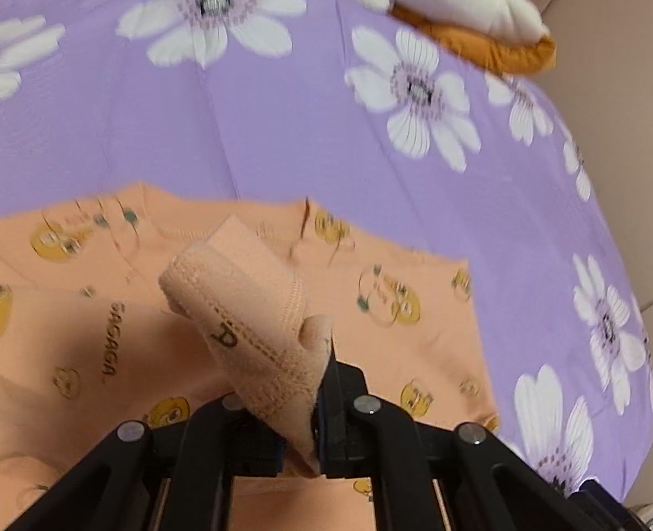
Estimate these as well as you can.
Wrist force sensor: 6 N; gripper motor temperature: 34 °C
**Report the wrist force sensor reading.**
The wrist force sensor reads 6 N.

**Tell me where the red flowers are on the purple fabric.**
The large flowers on the purple fabric are white, not red.

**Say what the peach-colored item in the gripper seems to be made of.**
It seems to be made of soft knit fabric, possibly cotton.

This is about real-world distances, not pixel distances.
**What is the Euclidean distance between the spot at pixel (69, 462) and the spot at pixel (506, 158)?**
approx. 0.595 metres

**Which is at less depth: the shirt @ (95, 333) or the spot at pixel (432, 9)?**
the shirt @ (95, 333)

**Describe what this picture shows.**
A black gripper is pinching part of a peach-colored garment with yellow cartoon prints, which lies on a purple fabric with large white flowers.

